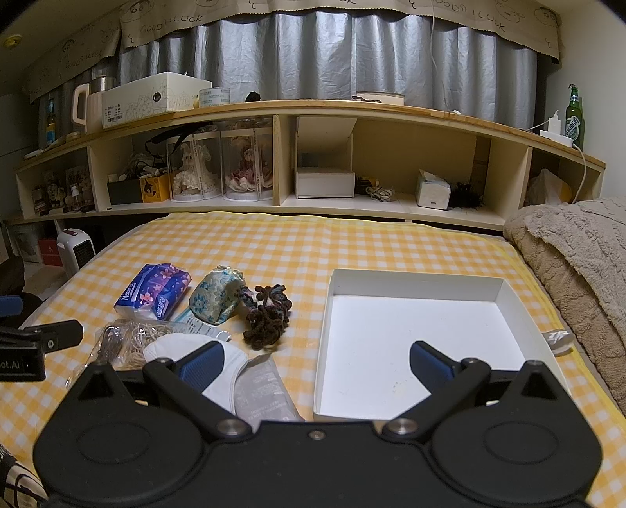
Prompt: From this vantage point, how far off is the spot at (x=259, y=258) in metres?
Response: 0.586 m.

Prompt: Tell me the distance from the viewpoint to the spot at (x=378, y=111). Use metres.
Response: 0.618 m.

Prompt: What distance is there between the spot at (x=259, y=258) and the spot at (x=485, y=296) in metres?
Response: 0.446 m.

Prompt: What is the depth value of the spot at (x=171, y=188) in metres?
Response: 0.859 m.

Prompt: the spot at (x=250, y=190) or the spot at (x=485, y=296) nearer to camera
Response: The spot at (x=485, y=296).

